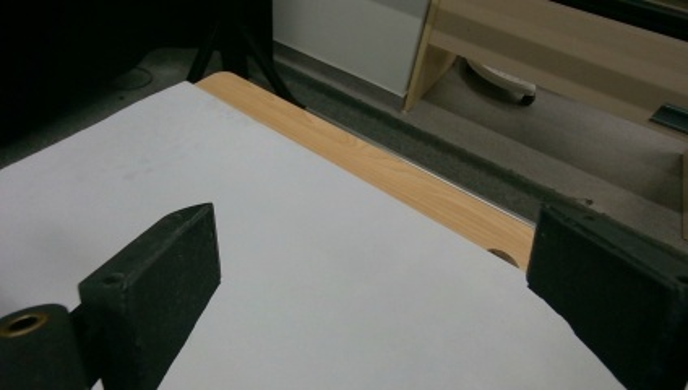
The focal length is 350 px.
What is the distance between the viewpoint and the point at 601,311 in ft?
0.242

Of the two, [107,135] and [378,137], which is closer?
[107,135]

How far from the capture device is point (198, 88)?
56.0cm

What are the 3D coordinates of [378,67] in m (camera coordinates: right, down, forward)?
(0.153, -0.547, 1.516)

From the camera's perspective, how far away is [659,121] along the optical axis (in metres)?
1.091

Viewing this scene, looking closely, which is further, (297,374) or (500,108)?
(500,108)

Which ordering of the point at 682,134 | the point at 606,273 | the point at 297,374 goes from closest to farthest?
the point at 606,273 < the point at 297,374 < the point at 682,134

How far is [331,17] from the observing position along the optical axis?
4.882 feet

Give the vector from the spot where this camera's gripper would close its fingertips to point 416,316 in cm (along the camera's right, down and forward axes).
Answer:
(6.3, 11.4, 23.6)

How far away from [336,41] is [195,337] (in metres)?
1.472

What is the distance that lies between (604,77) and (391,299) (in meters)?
1.180

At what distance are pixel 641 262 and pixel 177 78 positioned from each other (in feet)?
5.731

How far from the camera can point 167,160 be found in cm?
45.5

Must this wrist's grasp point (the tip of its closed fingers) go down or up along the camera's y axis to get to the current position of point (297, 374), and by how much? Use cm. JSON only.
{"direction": "down", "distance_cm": 15.0}

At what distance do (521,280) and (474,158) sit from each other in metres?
1.124

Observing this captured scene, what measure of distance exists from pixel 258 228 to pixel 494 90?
170.3 centimetres

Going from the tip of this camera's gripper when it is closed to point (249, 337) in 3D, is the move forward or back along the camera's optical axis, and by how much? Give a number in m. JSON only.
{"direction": "forward", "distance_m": 0.210}

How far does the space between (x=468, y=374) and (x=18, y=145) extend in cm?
161.0

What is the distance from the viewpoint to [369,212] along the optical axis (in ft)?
1.405

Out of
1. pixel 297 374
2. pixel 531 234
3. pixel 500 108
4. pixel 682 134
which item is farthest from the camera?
pixel 500 108

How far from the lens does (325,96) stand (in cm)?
162.9

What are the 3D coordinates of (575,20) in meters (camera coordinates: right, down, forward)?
(0.706, -0.530, 1.064)

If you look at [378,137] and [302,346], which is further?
[378,137]

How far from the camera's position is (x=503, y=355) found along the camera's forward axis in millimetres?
332

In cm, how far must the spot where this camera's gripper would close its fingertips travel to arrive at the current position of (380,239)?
29.7

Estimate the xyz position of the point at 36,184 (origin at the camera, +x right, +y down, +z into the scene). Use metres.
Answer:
(-0.361, -0.012, 0.411)

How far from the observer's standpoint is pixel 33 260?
350 millimetres
